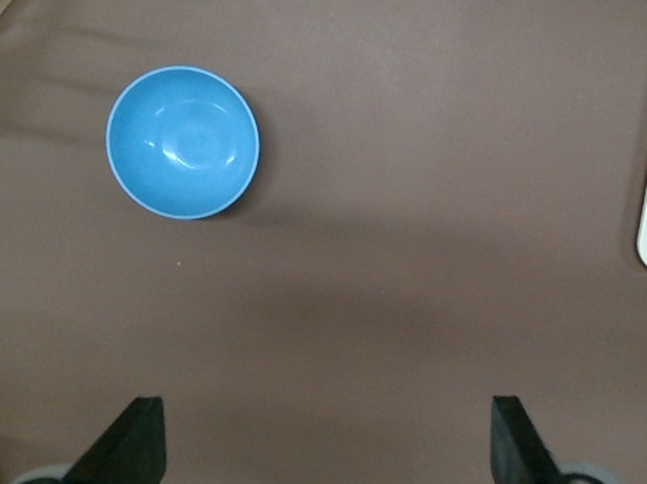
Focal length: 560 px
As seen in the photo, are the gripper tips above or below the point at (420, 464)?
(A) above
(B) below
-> (A) above
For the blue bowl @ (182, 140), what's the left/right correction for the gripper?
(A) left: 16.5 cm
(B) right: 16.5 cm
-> (A) left: 16.5 cm
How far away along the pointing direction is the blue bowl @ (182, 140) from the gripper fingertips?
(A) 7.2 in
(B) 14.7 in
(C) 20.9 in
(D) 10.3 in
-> (B) 14.7 in
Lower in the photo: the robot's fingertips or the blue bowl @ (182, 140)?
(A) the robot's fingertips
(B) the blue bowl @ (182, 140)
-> (A) the robot's fingertips
